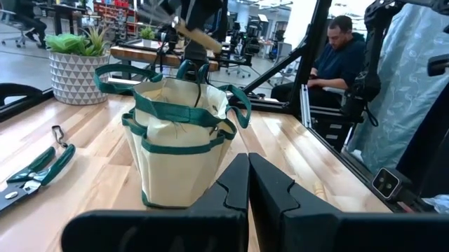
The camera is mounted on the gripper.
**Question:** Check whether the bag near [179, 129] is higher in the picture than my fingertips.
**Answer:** yes

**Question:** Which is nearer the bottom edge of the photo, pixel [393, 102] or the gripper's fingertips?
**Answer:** the gripper's fingertips

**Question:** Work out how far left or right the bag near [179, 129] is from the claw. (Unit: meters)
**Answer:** 0.06 m left

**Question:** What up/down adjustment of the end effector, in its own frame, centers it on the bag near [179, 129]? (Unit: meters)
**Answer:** 0.04 m down

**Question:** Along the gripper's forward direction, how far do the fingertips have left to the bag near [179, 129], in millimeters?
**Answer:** 148 mm

